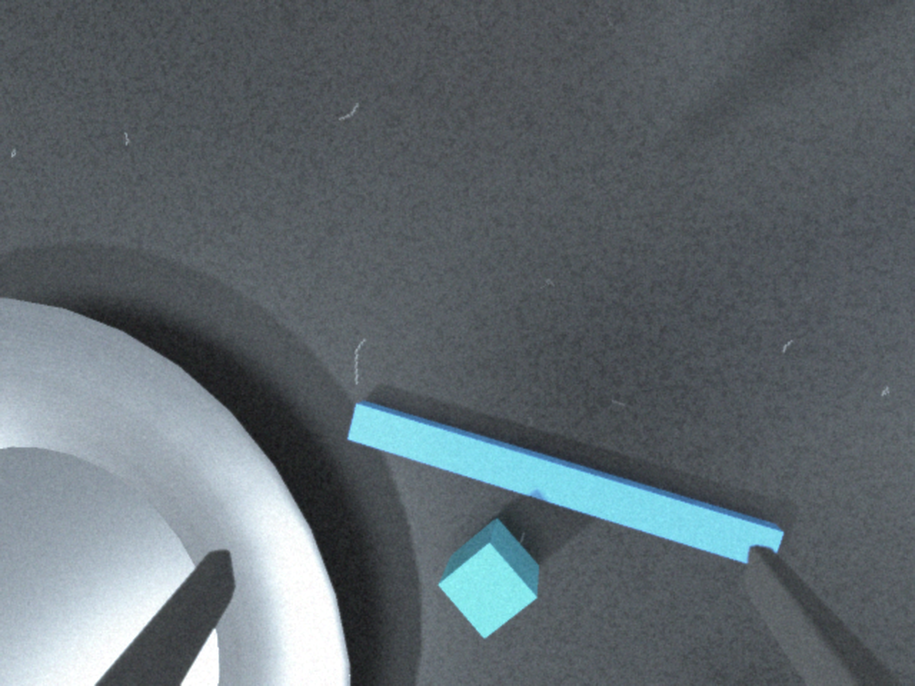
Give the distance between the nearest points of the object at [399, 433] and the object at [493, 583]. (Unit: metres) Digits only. 0.011
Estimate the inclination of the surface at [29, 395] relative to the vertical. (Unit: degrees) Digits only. 76
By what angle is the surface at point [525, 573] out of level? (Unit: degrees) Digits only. 89
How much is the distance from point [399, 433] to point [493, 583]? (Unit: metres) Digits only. 0.048
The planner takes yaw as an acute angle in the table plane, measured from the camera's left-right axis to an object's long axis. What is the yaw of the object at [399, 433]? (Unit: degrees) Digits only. 15
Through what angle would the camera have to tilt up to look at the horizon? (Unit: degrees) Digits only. 79
